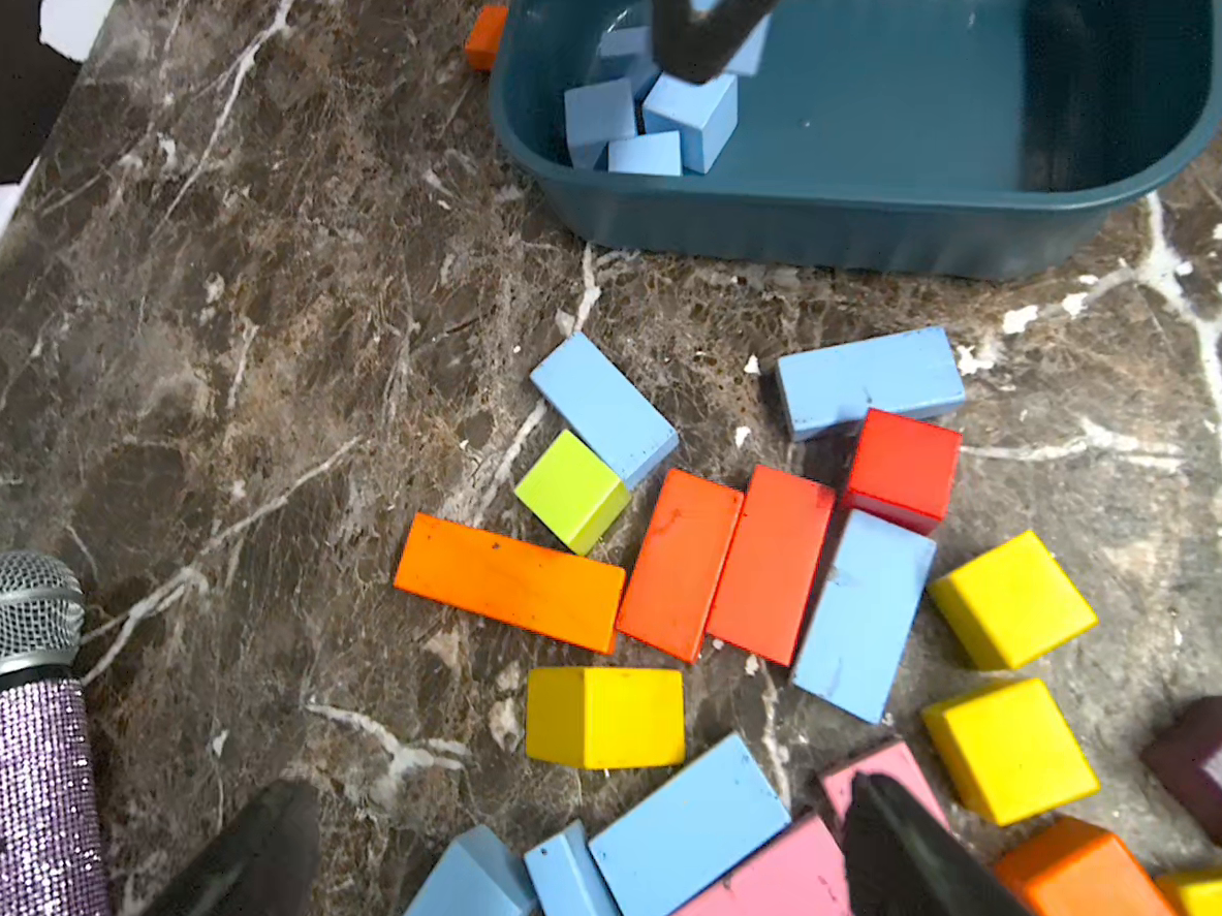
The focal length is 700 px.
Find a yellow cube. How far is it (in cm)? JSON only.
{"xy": [1008, 746], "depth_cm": 19.5}
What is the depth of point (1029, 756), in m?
0.19
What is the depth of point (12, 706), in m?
0.27
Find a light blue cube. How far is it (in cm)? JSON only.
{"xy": [471, 909], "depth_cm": 21.5}
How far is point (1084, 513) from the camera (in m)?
0.24
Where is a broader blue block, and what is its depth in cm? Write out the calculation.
Position in the image: (691, 831)
Endpoints: (610, 890), (764, 776)
Size in the image = √((764 − 610)² + (890 − 776)²) = 192 px
True size ≈ 5.9 cm
Distance from the camera = focal length × true size / size in the image = 700 × 5.9 / 192 = 21.5 cm
